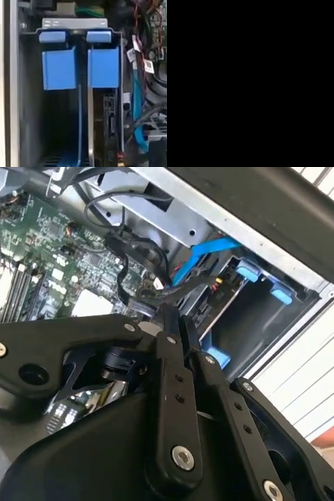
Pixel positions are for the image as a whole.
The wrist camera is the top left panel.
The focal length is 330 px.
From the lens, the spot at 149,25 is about 0.30 m away.
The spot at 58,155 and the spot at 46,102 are 0.05 m apart.
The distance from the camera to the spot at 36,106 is 0.28 m.
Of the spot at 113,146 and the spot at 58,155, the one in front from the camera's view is the spot at 113,146.
